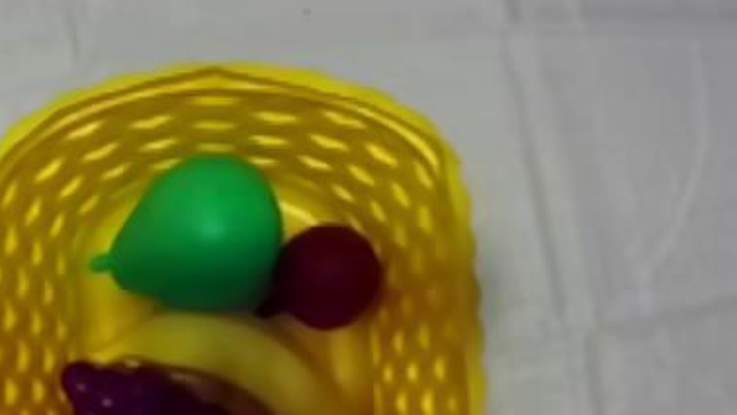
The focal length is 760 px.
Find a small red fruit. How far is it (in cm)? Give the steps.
Pixel: (327, 276)
Edge pixels: (280, 261), (378, 299)
Size in the image = √((378 − 280)² + (299 − 261)²) = 105 px
Actual size ≈ 4.5 cm
Depth = focal length × actual size / size in the image = 760 × 4.5 / 105 = 32.6 cm
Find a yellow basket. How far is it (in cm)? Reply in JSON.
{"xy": [14, 267], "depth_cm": 27.8}
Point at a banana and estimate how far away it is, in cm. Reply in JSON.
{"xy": [288, 384], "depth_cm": 31.5}
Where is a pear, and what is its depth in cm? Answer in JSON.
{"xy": [198, 228], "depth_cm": 30.0}
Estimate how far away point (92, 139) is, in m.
0.281
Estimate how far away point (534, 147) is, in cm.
37.4
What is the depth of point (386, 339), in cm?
33.3
